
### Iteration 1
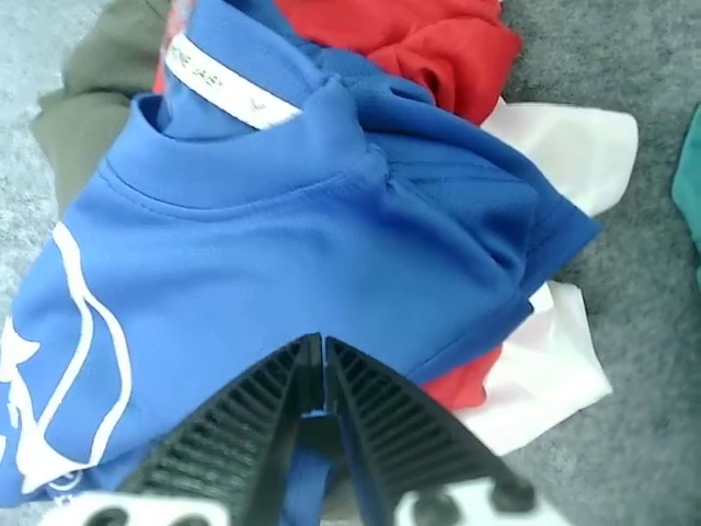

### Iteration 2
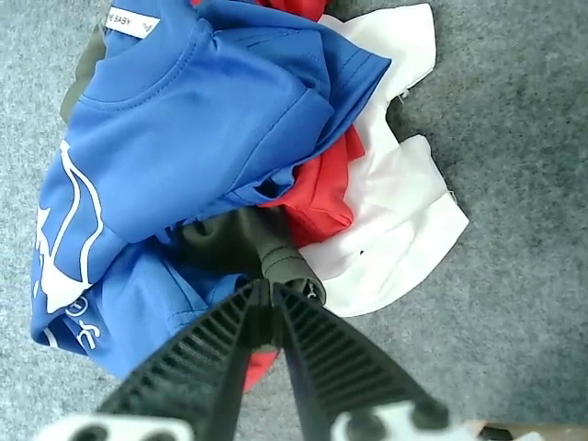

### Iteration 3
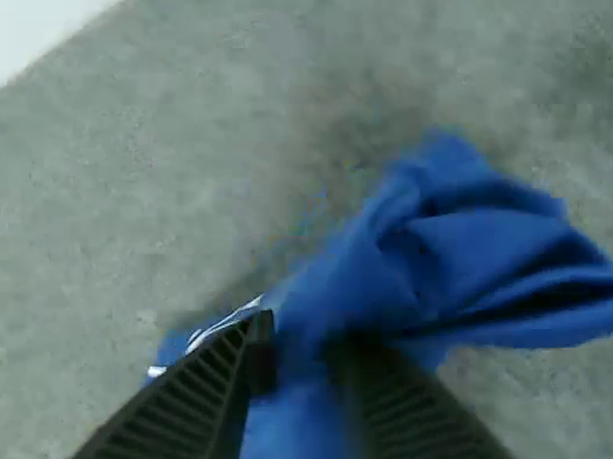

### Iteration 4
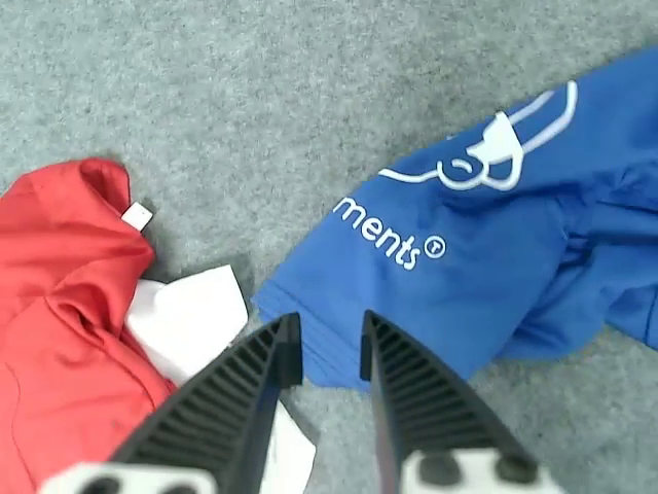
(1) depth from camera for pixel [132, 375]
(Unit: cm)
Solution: 25.0
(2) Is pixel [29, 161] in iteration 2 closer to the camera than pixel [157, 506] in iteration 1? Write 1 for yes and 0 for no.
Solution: 0
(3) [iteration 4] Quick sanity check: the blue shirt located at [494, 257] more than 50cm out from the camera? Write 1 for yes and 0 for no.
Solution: 0
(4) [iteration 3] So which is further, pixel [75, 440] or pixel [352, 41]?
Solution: pixel [352, 41]
